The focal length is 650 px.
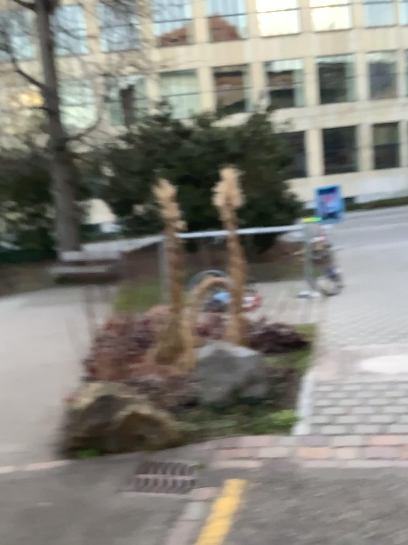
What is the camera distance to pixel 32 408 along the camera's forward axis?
4858 mm

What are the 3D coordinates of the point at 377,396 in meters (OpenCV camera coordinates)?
(1.22, 0.88, 4.65)

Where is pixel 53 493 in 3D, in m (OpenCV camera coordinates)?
(-0.85, 1.24, 3.60)

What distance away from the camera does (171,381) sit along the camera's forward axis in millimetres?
4945

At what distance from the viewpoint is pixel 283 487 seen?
11.4 ft

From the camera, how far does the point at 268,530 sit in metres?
3.00

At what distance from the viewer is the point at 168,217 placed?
4909mm

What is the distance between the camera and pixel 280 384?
4862 mm

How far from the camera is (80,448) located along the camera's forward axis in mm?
4202

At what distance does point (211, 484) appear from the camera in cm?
361

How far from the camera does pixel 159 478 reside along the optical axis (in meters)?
3.73
